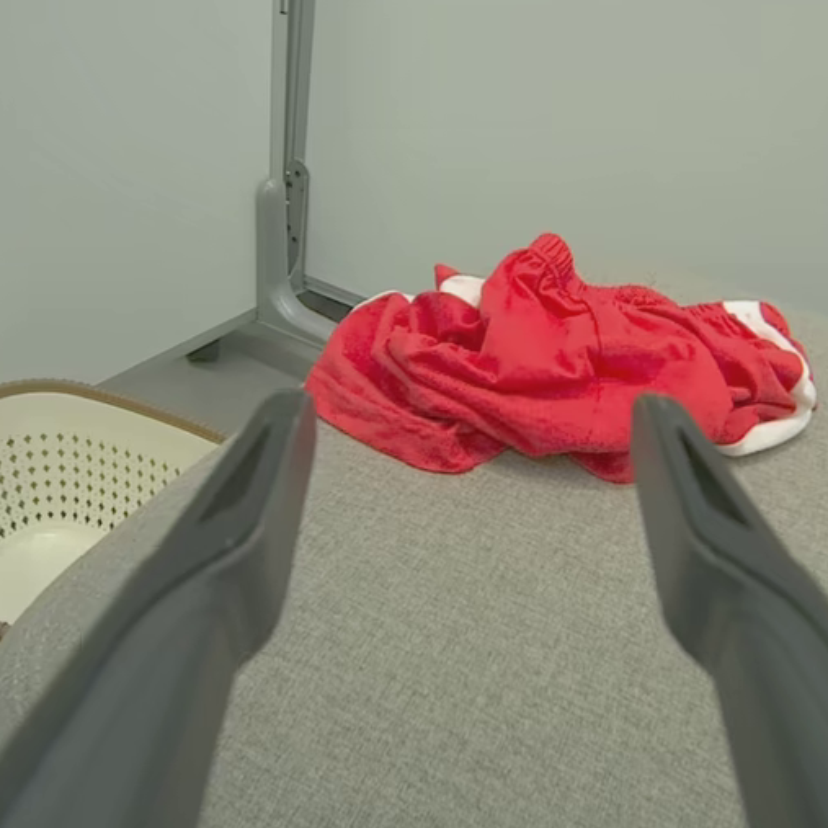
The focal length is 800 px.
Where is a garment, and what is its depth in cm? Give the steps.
Pixel: (552, 361)
Opposite edges: (329, 344), (813, 371)
Size in the image = sqrt((813 - 329)**2 + (371 - 344)**2) = 485 px
Actual size ~ 22.4 cm
Depth = focal length * actual size / size in the image = 800 * 22.4 / 485 = 36.9 cm
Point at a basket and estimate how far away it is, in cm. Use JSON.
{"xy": [8, 516], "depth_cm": 71.4}
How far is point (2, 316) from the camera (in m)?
0.693
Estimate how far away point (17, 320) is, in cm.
71.0
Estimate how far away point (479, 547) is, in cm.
29.9
